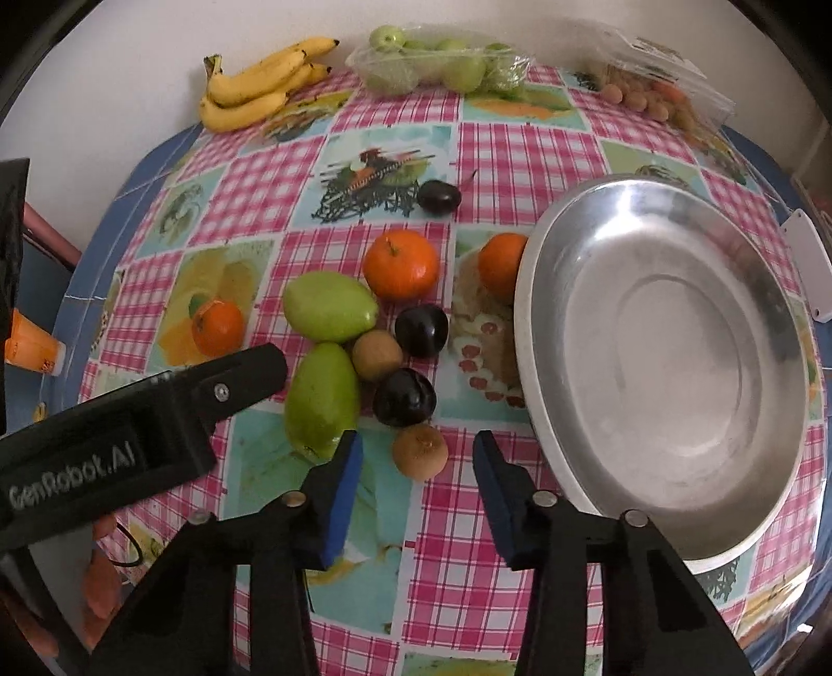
If the frame stays fixed, which way must the picture move to put the lone orange at 219,328 in the centre, left or right?

right

To keep the small brown fruit at 420,450 from colliding with the lone orange at 219,328, which sideways direction in the image should it not be moved, right or left?

left

If only the left half of the picture were blacked out, would the steel dish at 671,364 be mostly blacked out too?

no

